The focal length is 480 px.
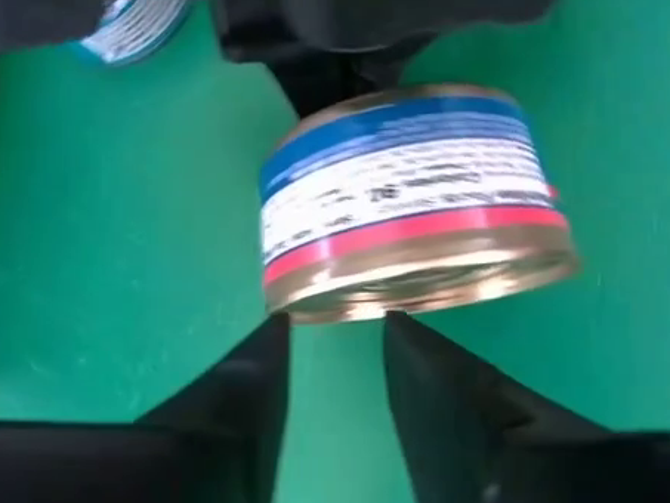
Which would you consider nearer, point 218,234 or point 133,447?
point 133,447

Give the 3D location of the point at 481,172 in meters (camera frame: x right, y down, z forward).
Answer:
(0.030, -0.016, 0.101)

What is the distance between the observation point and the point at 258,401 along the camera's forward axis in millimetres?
66

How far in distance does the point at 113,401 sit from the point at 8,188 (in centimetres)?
12.3

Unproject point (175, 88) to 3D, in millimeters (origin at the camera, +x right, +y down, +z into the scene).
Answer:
(-74, -75, 215)

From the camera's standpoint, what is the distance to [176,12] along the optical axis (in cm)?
21.0

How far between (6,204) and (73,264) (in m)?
0.054

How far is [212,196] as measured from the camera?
20.6cm

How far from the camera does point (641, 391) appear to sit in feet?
0.546

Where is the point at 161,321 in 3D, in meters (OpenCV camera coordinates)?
(-0.077, 0.031, 0.205)

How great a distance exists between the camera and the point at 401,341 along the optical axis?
93 millimetres

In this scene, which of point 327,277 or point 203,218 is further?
point 203,218

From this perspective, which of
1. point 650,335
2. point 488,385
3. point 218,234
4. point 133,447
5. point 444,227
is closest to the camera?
point 133,447

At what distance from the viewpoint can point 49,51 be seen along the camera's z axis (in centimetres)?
23.2

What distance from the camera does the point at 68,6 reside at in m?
0.099

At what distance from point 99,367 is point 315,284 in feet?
0.515

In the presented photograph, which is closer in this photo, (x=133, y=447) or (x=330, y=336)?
(x=133, y=447)

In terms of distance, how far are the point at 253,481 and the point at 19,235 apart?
222mm

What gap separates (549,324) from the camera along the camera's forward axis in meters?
0.174

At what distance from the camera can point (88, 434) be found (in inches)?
1.35

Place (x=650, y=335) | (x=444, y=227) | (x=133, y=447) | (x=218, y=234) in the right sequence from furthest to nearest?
(x=218, y=234), (x=650, y=335), (x=444, y=227), (x=133, y=447)

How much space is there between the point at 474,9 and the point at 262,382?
71 millimetres

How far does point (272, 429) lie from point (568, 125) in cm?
15.7
